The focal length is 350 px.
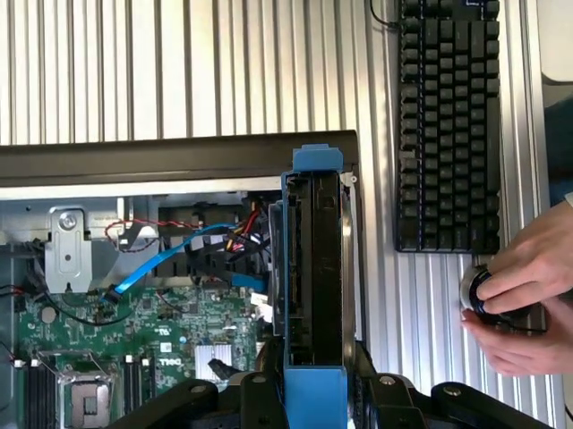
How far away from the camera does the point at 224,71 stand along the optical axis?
1.543 feet

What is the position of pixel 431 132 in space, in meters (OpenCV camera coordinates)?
(0.174, -0.103, 0.421)

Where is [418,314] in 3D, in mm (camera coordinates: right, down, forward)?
(170, 123, 449)

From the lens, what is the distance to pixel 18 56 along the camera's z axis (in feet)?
1.54

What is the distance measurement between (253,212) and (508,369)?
36.9 centimetres

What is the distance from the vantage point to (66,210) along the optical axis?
361 millimetres

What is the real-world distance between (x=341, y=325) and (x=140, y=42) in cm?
50.1

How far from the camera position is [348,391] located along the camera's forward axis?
11.6cm

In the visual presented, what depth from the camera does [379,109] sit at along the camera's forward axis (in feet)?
1.51

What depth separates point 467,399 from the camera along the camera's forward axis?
0.288ft

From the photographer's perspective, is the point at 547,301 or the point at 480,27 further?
the point at 480,27

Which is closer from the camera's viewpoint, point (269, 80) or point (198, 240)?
point (198, 240)

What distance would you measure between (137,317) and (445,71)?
48.8 cm

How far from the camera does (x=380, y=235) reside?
0.45m

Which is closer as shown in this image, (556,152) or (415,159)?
(415,159)

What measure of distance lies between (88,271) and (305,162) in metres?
0.32

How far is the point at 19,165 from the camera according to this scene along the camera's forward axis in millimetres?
294

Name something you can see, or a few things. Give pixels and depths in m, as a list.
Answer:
- keyboard (448, 125): 0.423 m
- disk (312, 267): 0.120 m
